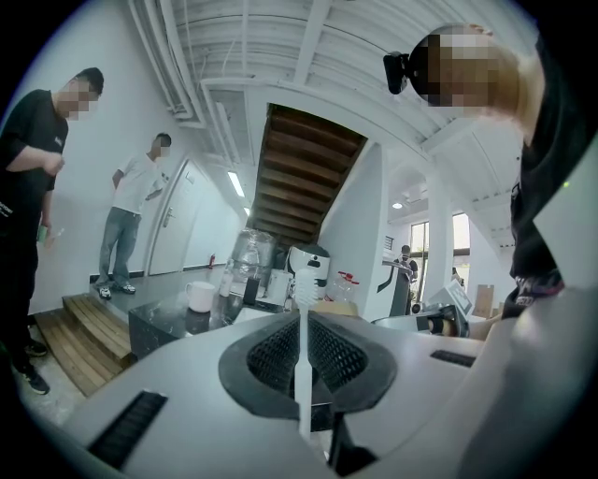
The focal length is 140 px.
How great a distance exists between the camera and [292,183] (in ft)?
6.678

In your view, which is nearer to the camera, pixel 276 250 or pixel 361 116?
pixel 361 116

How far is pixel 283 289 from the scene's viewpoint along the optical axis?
1.332 meters

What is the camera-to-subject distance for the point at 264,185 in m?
2.165

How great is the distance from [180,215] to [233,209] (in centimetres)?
277.5

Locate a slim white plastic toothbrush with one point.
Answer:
(301,374)

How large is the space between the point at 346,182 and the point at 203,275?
3.727 metres

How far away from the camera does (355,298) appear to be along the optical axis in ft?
4.029

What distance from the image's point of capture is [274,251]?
1841 millimetres

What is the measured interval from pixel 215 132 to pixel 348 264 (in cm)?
266.8

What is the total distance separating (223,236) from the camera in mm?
4473

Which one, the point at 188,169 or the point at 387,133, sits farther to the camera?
the point at 188,169

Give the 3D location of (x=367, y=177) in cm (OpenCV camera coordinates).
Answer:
(83.7, -77.8, 156.3)

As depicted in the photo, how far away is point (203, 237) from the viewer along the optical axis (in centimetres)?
312.9

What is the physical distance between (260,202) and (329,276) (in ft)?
5.467

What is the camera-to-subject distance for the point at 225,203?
4.011 m

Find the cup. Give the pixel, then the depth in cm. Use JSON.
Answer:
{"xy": [200, 296], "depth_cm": 40.1}

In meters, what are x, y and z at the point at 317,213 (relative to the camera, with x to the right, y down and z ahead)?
(0.310, -0.477, 2.531)

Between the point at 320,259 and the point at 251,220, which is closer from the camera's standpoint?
the point at 320,259
